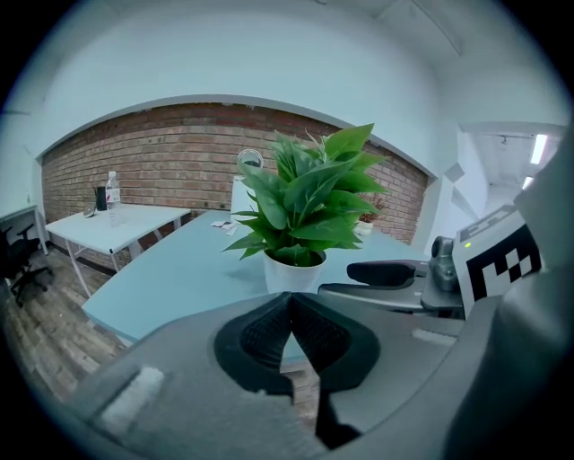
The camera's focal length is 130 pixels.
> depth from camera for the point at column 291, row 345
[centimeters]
14.8 cm
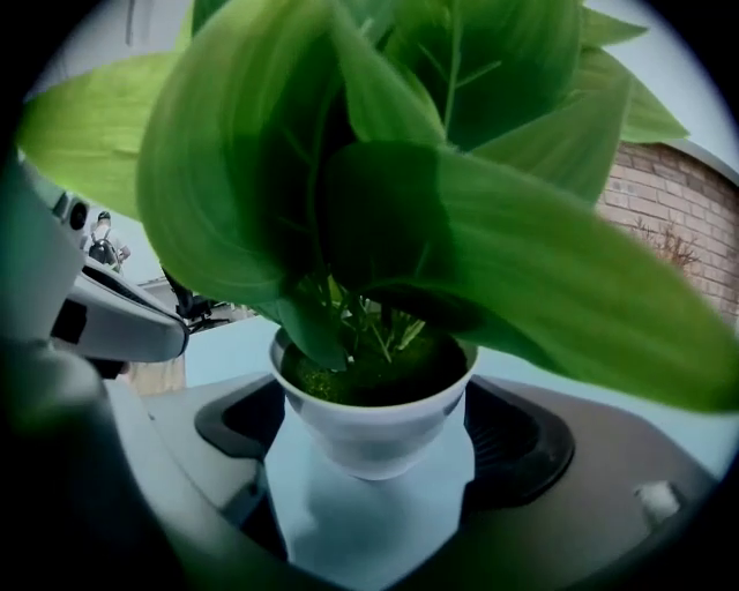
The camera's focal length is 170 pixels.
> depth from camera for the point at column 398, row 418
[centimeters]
6.1 cm
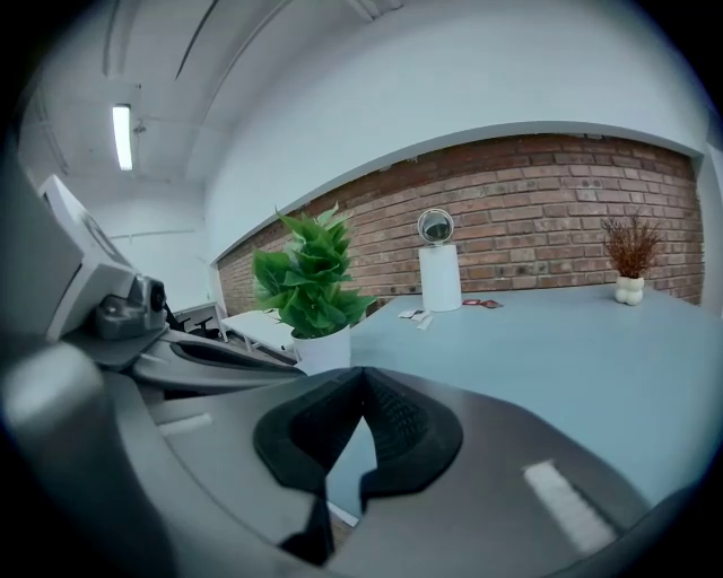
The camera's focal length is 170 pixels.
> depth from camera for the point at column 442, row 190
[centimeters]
65.8 cm
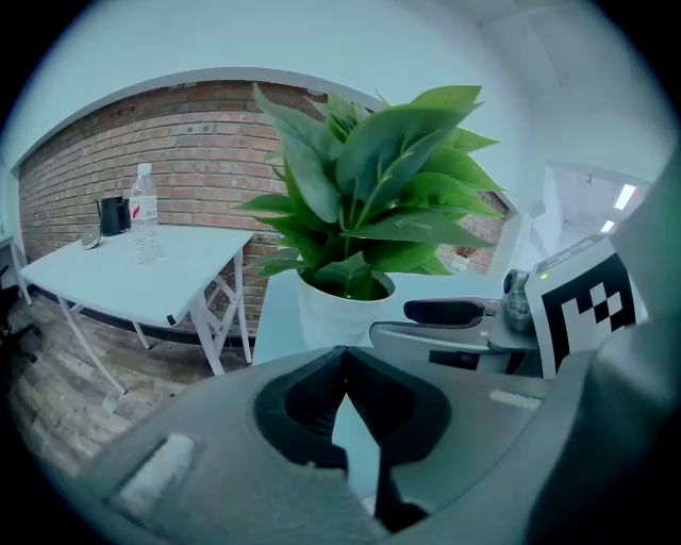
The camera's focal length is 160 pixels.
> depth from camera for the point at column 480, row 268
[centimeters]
133.5 cm
